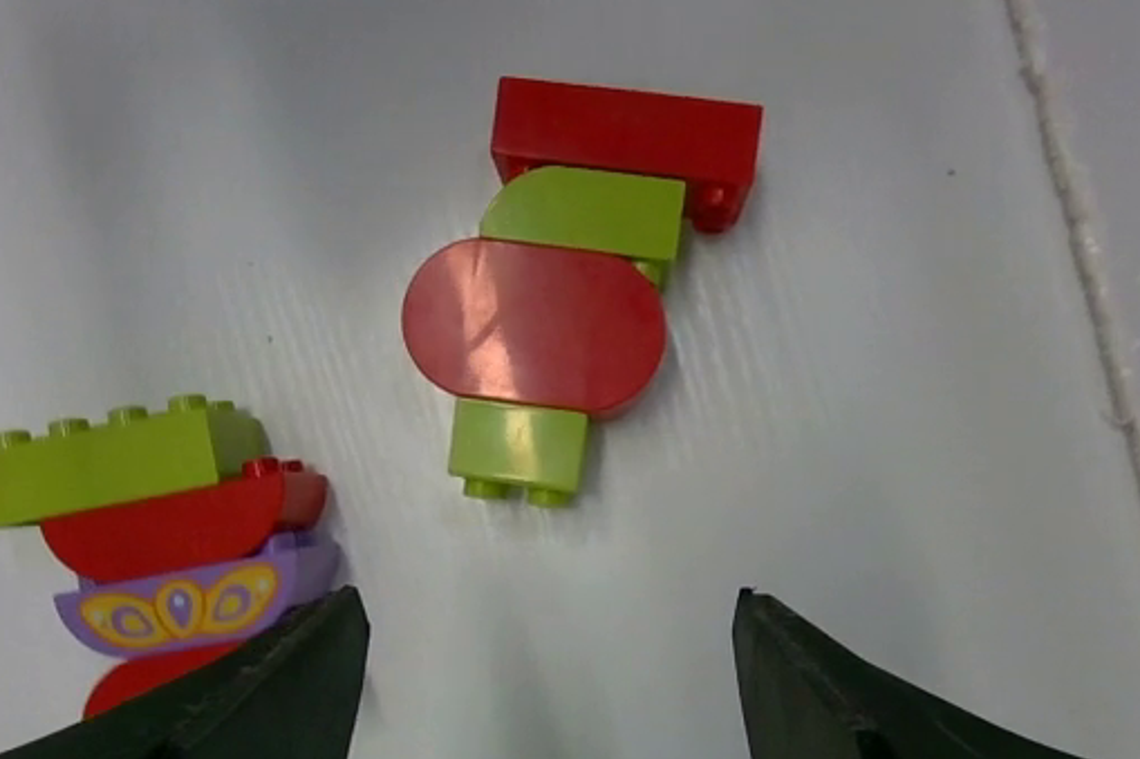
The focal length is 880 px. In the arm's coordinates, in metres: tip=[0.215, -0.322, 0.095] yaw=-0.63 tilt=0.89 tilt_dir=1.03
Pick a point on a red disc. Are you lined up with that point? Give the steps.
Red disc: pixel (516, 323)
Where the gripper would land if lowered straight down: (594, 581)
Error right in the image ≈ -0.017 m
Error up in the image ≈ 0.063 m
Image right, in the arm's axes = (cos(yaw), sin(yaw)) = (cos(-0.63), sin(-0.63)) = (0.808, -0.589)
Image up, in the arm's axes = (-sin(yaw), cos(yaw)) = (0.589, 0.808)
Move = error right × image right + error up × image up = -0.017 × (0.808, -0.589) + 0.063 × (0.589, 0.808) = (0.023, 0.061) m
Goal = tip + move = (0.215, -0.322) + (0.023, 0.061) = (0.238, -0.261) m
Distance to move = √(0.023² + 0.061²) = 0.065 m
Lined up (within 0.02 m)? 0.065 ≥ 0.02, so no
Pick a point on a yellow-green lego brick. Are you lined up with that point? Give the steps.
Yellow-green lego brick: pixel (133, 457)
Where the gripper would land if lowered straight down: (594, 581)
Error right in the image ≈ -0.111 m
Error up in the image ≈ 0.033 m
Image right, in the arm's axes = (cos(yaw), sin(yaw)) = (cos(-0.63), sin(-0.63)) = (0.808, -0.589)
Image up, in the arm's axes = (-sin(yaw), cos(yaw)) = (0.589, 0.808)
Move = error right × image right + error up × image up = -0.111 × (0.808, -0.589) + 0.033 × (0.589, 0.808) = (-0.070, 0.092) m
Goal = tip + move = (0.215, -0.322) + (-0.070, 0.092) = (0.145, -0.230) m
Distance to move = √((-0.070)² + 0.092²) = 0.116 m
Lined up (within 0.02 m)? 0.116 ≥ 0.02, so no
